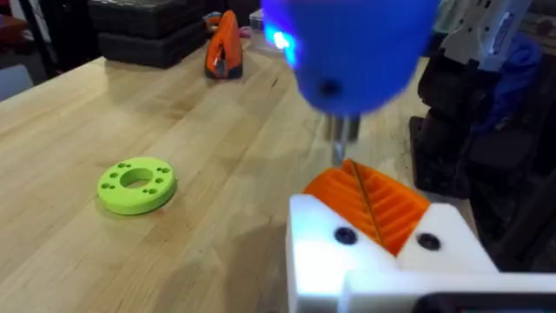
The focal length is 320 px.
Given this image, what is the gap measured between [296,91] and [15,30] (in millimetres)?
3136

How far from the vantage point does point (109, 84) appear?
0.63 metres

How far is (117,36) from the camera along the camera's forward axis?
684 millimetres

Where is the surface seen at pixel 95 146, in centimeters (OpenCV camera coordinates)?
(-26.5, -1.9, 46.5)

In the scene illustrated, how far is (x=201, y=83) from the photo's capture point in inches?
25.84

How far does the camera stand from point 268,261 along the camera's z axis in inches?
12.83

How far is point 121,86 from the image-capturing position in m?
0.63

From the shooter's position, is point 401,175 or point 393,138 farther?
point 393,138

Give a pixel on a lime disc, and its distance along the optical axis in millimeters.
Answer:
(135, 184), 401 millimeters

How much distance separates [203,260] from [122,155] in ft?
0.73

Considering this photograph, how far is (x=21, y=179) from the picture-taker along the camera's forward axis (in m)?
0.40

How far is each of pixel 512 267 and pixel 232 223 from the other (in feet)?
0.87

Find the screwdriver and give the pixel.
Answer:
[352, 52]

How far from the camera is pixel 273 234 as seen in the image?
0.35m

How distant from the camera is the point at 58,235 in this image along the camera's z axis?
336 mm

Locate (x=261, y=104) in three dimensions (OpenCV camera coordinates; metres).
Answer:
(-0.026, -0.104, 0.598)

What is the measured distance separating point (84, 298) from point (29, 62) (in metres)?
3.04

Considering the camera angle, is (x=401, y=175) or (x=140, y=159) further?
(x=401, y=175)

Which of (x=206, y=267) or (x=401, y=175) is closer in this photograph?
(x=206, y=267)
